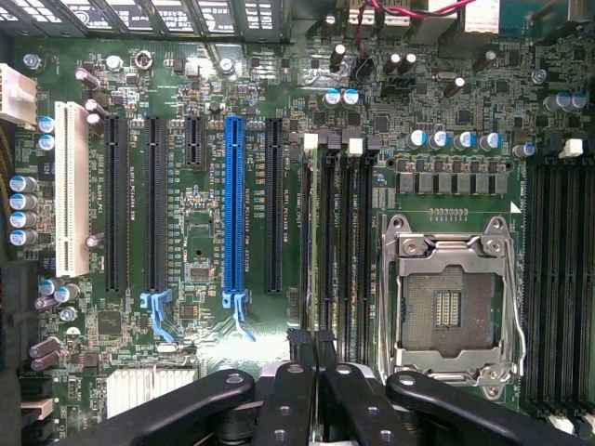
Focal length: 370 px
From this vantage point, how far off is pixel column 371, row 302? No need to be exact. 198 mm
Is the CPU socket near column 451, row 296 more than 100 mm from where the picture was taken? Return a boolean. true
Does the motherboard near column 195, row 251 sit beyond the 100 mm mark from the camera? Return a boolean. true
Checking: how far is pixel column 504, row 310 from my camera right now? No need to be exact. 200 mm
